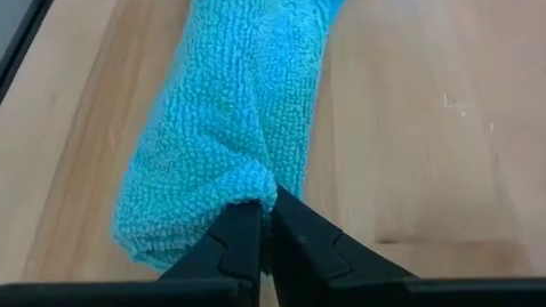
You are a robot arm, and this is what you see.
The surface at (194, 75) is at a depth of 12 cm.
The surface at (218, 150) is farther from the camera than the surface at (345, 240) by 3 cm.
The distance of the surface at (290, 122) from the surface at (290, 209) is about 5 cm.
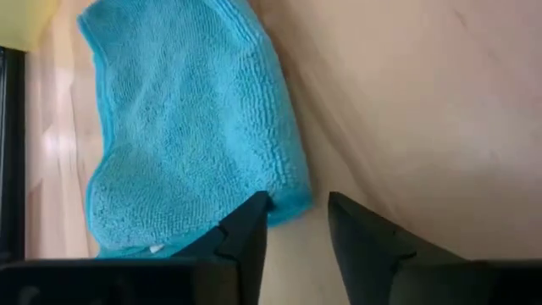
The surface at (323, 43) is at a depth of 12 cm.
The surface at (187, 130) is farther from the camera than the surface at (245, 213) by 7 cm.
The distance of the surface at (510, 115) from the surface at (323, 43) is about 8 cm.
